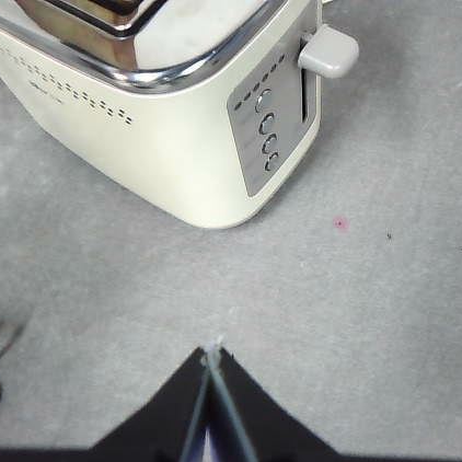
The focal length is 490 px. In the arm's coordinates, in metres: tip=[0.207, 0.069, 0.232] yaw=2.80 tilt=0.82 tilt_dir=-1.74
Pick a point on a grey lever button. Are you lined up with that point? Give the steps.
Grey lever button: at (331, 52)
Going straight down, the gripper lands at: (273, 437)
Gap right in the picture ≈ 0.048 m
Gap up in the picture ≈ 0.193 m
Picture right, in the arm's axes = (cos(yaw), sin(yaw)) = (cos(2.80), sin(2.80)) = (-0.942, 0.335)
Picture up, in the arm's axes = (-sin(yaw), cos(yaw)) = (-0.335, -0.942)
Move = gap right × picture right + gap up × picture up = 0.048 × (-0.942, 0.335) + 0.193 × (-0.335, -0.942) = (-0.110, -0.166) m
Target = tip + move = (0.207, 0.069) + (-0.110, -0.166) = (0.097, -0.097) m
Distance to move = √((-0.110)² + (-0.166)²) = 0.199 m
Lined up (within 0.02 m)? 0.199 ≥ 0.02, so no
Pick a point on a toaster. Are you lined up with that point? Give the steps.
Toaster: at (204, 84)
Going straight down, the gripper lands at: (273, 437)
Gap right in the picture ≈ -0.018 m
Gap up in the picture ≈ 0.149 m
Picture right, in the arm's axes = (cos(yaw), sin(yaw)) = (cos(2.80), sin(2.80)) = (-0.942, 0.335)
Picture up, in the arm's axes = (-sin(yaw), cos(yaw)) = (-0.335, -0.942)
Move = gap right × picture right + gap up × picture up = -0.018 × (-0.942, 0.335) + 0.149 × (-0.335, -0.942) = (-0.033, -0.146) m
Target = tip + move = (0.207, 0.069) + (-0.033, -0.146) = (0.174, -0.077) m
Distance to move = √((-0.033)² + (-0.146)²) = 0.150 m
Lined up (within 0.02 m)? 0.150 ≥ 0.02, so no
